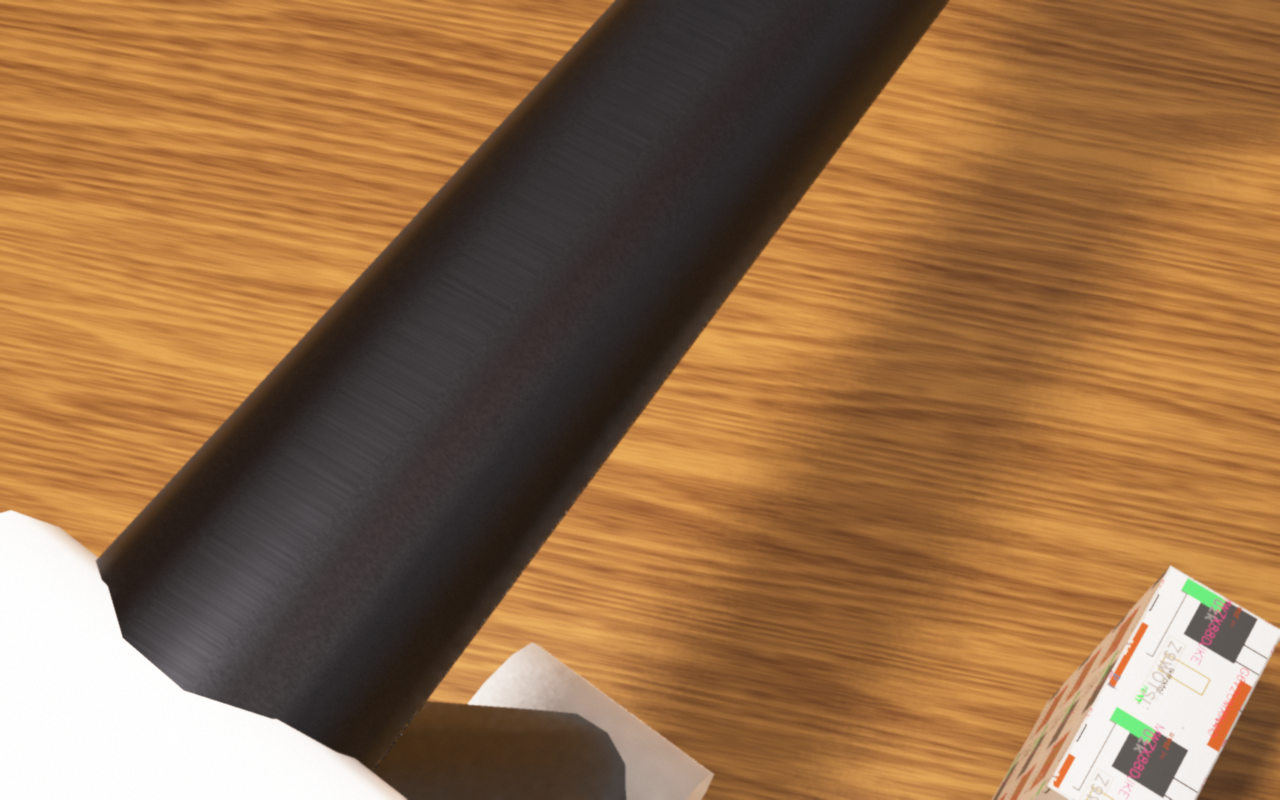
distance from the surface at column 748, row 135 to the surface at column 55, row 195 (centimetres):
62.5
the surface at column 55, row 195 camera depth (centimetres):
83.4
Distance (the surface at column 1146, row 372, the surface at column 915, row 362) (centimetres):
10.7
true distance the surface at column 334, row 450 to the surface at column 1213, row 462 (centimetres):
62.1
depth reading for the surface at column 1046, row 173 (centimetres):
84.5
